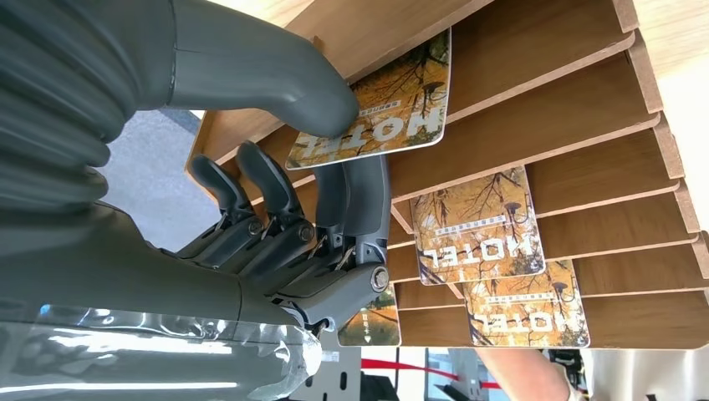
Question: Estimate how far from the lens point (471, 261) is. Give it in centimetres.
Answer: It's about 15.7 centimetres away.

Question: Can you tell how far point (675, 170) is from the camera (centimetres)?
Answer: 12.2 centimetres from the camera.

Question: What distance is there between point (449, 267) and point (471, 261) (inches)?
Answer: The distance is about 0.4 inches.

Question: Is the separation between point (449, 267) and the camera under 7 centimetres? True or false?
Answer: False

